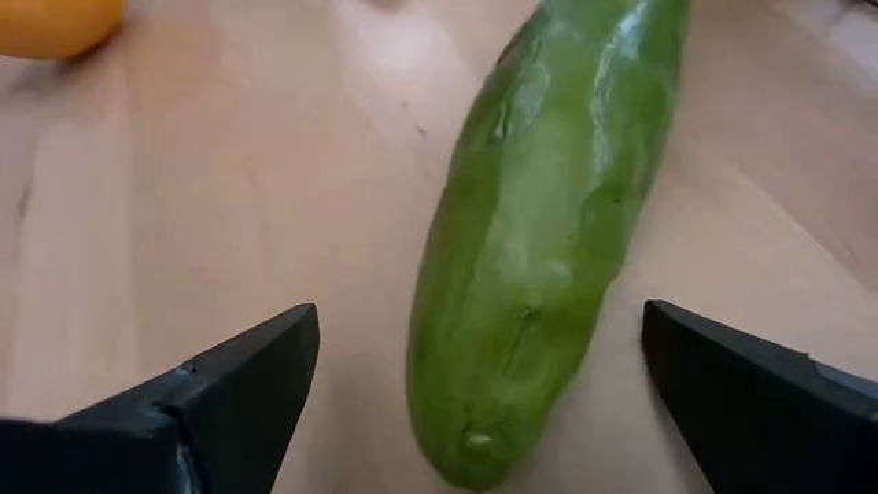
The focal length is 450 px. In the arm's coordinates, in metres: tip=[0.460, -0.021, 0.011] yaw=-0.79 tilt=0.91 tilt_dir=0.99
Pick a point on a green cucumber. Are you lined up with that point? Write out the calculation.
Green cucumber: pixel (549, 233)
Going straight down, the gripper lands at: (482, 324)
Error right in the image ~ 0.018 m
Error up in the image ~ 0.011 m
Image right, in the arm's axes = (cos(yaw), sin(yaw)) = (cos(-0.79), sin(-0.79)) = (0.704, -0.710)
Image up, in the arm's axes = (-sin(yaw), cos(yaw)) = (0.710, 0.704)
Move = error right * image right + error up * image up = 0.018 * (0.704, -0.710) + 0.011 * (0.710, 0.704) = (0.020, -0.005) m
New position = tip + move = (0.460, -0.021) + (0.020, -0.005) = (0.480, -0.026) m
Length of the move = sqrt(0.020**2 + (-0.005)**2) = 0.021 m
Lined up (within 0.02 m)? 0.021 >= 0.02, so no
